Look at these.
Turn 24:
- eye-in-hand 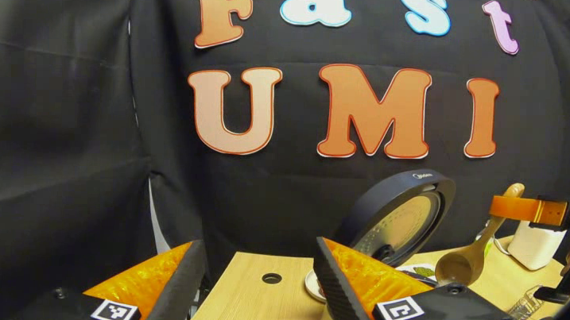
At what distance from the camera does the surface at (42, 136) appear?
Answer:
42.8 centimetres
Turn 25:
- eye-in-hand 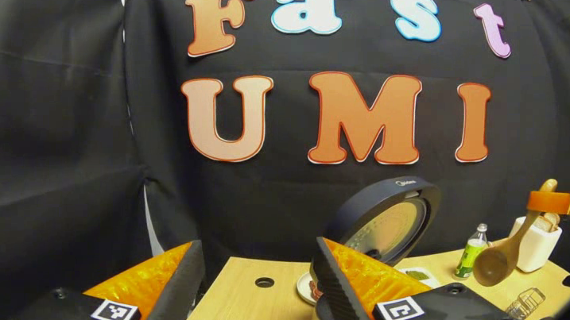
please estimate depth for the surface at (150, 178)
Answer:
92.0 centimetres
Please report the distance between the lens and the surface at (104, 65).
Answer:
69.6 centimetres
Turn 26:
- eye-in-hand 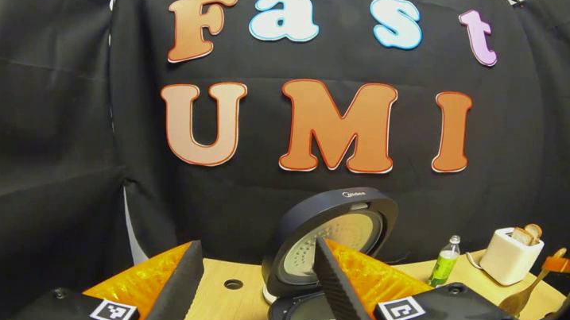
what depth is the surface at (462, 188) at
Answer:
77.4 centimetres
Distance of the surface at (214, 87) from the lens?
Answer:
78.9 centimetres
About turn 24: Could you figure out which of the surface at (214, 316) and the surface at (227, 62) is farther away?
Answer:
the surface at (227, 62)
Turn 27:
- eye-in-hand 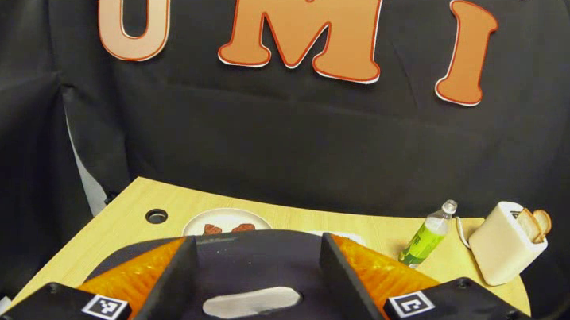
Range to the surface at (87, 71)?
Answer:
61.5 centimetres
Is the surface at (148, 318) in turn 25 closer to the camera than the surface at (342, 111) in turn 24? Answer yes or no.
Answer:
yes
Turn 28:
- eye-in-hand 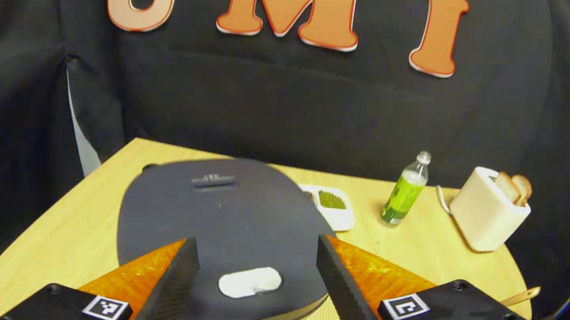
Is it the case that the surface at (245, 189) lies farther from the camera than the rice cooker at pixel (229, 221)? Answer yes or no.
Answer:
yes
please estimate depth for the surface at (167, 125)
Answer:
75.4 centimetres
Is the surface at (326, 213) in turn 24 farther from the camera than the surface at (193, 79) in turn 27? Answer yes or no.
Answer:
yes
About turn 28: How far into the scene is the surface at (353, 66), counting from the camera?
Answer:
60.2 centimetres
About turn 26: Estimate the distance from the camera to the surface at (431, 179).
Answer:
78.0 centimetres
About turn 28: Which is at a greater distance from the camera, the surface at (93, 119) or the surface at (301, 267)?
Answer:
the surface at (93, 119)
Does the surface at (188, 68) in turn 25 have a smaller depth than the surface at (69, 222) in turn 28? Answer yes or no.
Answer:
no
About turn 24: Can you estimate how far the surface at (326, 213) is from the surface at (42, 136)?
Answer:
89.2 centimetres
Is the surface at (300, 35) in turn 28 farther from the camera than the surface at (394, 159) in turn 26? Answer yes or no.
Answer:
no
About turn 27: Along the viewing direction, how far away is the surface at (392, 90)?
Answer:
54.0 centimetres
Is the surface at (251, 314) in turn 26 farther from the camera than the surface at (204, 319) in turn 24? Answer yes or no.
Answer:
yes
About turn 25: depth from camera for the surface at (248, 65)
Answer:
77.2 centimetres
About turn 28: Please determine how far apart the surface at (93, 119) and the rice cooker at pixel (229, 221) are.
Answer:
95.3 centimetres
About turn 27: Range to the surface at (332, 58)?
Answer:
50.9 centimetres
